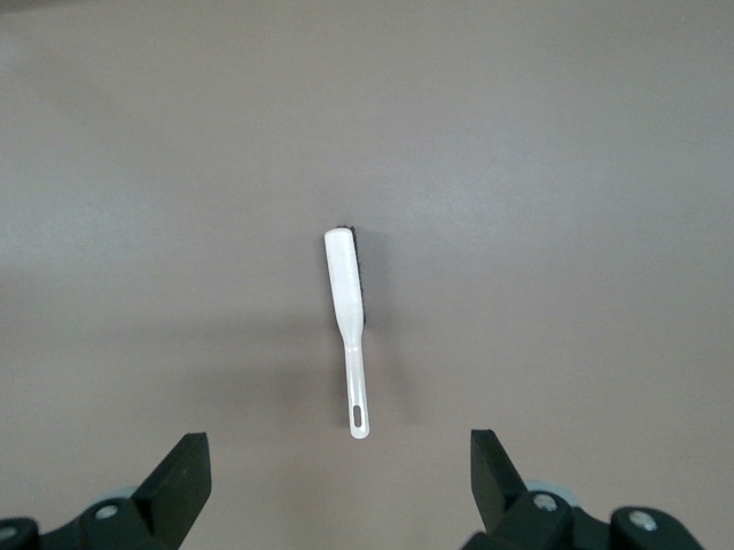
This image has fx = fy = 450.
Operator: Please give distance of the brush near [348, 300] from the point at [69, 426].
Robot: 486 mm
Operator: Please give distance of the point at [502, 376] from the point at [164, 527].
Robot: 581 mm
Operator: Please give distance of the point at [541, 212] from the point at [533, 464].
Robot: 365 mm
